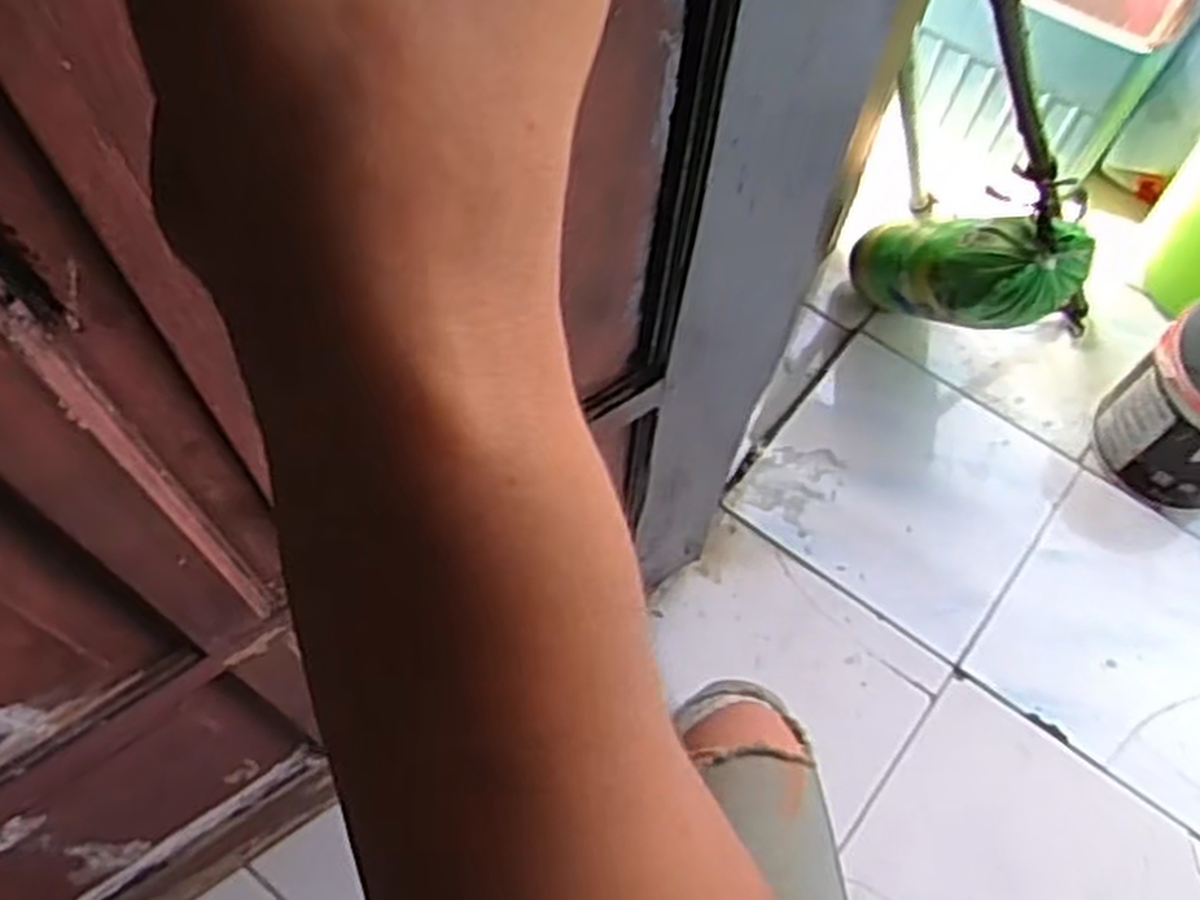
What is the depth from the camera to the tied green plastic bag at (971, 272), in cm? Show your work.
Edge pixels: (849, 277), (1090, 271)
Actual size across the view ≈ 25.8 cm
Apparent size = √((1090 − 849)² + (277 − 271)²) = 241 px
Focal length ≈ 1020 px
Distance = focal length × actual size / apparent size = 1020 × 25.8 / 241 = 109.2 cm
